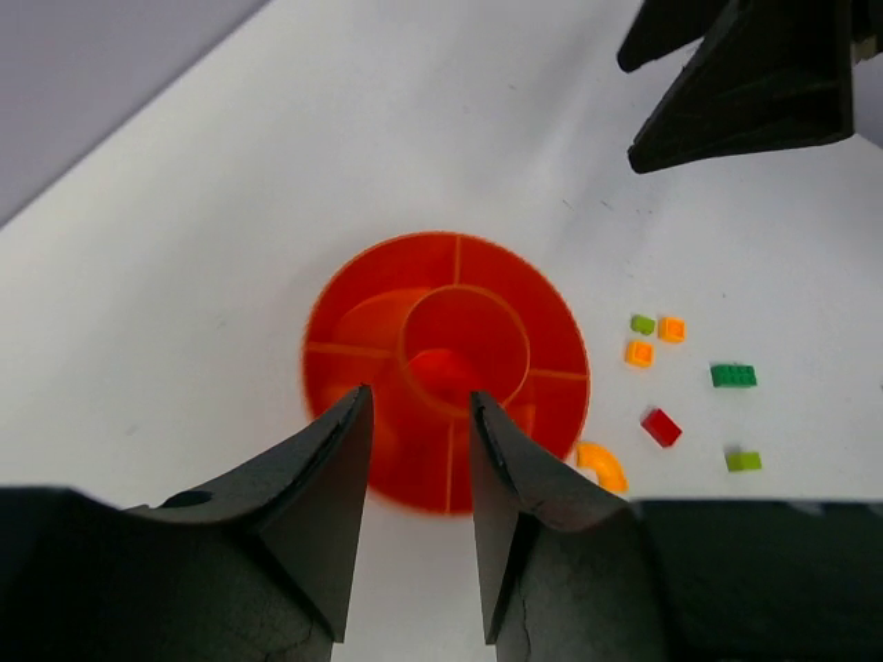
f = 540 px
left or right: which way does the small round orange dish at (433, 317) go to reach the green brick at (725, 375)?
Right.
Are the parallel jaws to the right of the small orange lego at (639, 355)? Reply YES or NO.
NO.
